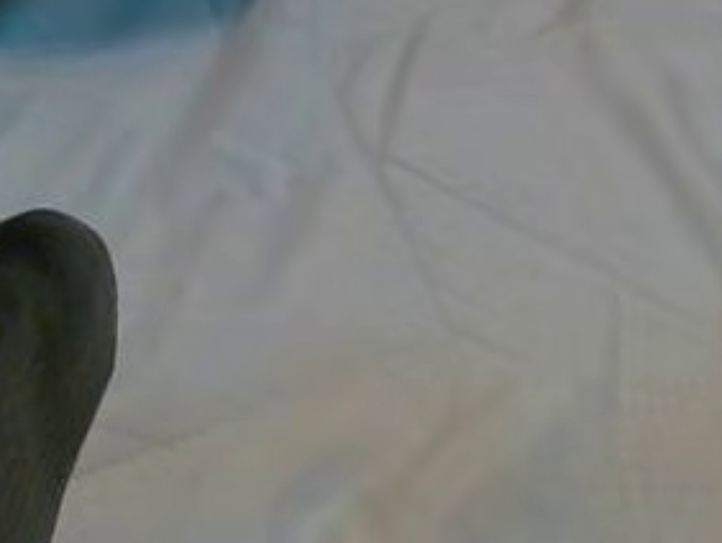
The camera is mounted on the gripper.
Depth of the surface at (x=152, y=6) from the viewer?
26.7 cm
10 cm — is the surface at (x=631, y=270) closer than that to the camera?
no
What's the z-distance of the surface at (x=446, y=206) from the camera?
22.7 cm
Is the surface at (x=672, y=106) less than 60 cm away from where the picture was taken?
yes
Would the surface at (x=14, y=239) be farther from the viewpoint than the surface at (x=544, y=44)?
no
